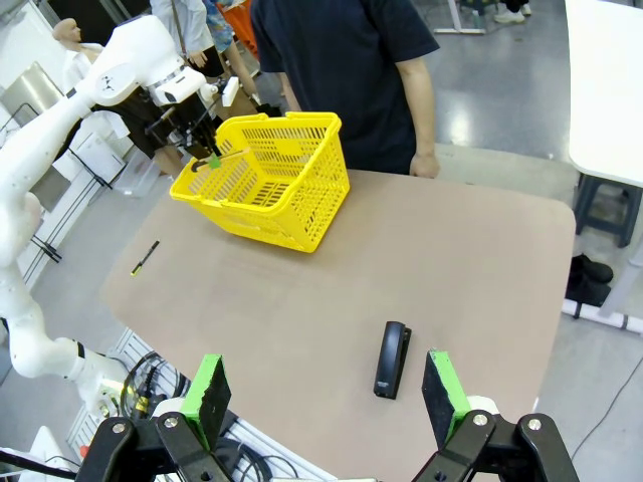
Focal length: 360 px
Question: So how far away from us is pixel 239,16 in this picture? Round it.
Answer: Its depth is about 2.5 m.

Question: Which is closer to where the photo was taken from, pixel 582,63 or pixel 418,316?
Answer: It looks like pixel 418,316 is nearer.

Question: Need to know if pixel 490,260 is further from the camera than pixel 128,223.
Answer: no

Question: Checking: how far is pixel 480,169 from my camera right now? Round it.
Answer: 1.9 m or so.

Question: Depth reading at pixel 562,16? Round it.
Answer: Somewhere near 2.4 m.

